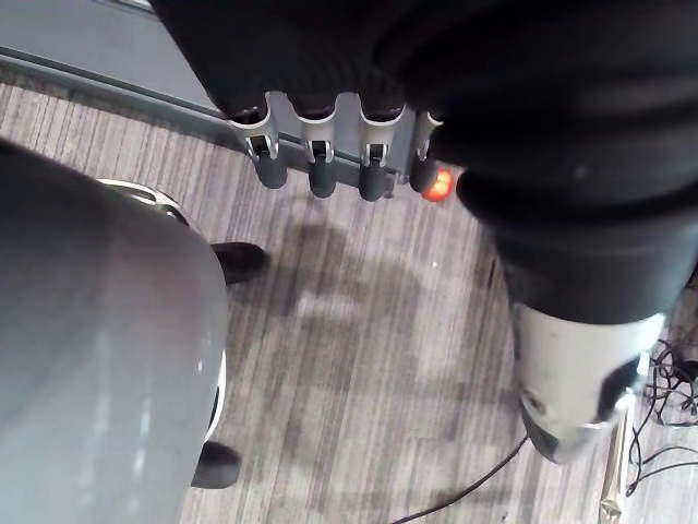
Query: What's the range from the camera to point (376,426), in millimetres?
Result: Around 613 mm
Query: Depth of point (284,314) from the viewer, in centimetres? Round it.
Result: Around 57 cm
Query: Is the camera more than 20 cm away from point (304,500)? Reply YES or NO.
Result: YES
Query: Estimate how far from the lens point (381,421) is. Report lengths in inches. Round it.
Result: Around 24 in
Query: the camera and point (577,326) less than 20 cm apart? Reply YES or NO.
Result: YES
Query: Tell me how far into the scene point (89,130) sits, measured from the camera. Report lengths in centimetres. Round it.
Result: Around 49 cm
